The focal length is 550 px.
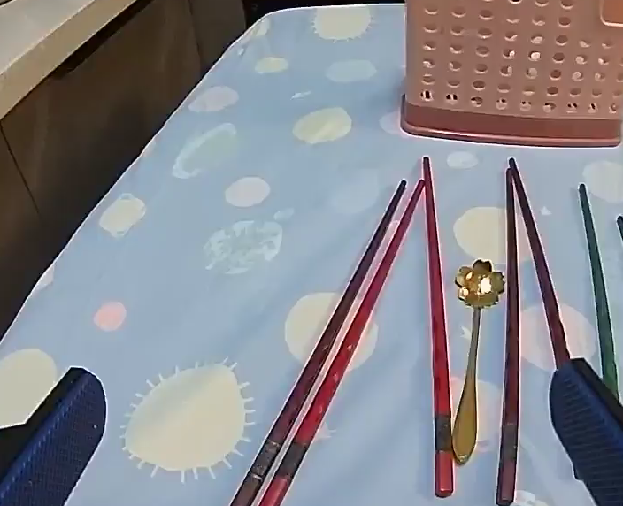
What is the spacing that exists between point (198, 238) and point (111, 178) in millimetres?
435

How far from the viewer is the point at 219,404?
26.7 centimetres

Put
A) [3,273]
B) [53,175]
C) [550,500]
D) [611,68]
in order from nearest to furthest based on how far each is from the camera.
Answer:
[550,500]
[611,68]
[3,273]
[53,175]

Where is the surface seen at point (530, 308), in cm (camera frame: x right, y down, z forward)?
(12.4, 3.3, 29.1)

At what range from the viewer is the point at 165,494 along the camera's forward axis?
233 millimetres

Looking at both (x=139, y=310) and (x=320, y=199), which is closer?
(x=139, y=310)

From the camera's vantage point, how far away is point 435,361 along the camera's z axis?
0.27 m

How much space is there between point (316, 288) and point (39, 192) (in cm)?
41.7

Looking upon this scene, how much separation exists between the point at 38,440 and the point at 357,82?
0.45 m

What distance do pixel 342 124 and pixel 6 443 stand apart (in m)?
0.39

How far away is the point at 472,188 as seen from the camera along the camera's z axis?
36.6cm

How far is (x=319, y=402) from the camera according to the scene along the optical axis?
26.3 cm

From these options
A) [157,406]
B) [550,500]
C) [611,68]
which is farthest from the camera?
[611,68]

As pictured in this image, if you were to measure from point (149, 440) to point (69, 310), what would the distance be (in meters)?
0.11

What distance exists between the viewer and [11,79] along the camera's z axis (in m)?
0.48

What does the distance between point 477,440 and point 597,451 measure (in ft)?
0.54

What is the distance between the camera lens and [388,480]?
231 millimetres

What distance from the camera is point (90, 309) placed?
0.32m

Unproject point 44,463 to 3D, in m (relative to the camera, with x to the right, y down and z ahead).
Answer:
(-0.046, 0.038, 0.082)

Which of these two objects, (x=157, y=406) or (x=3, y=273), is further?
(x=3, y=273)

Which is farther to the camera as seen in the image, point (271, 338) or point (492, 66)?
point (492, 66)

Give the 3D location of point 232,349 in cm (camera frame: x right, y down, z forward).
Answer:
(-4.3, 5.3, 29.0)

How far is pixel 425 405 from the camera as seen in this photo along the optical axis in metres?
0.26
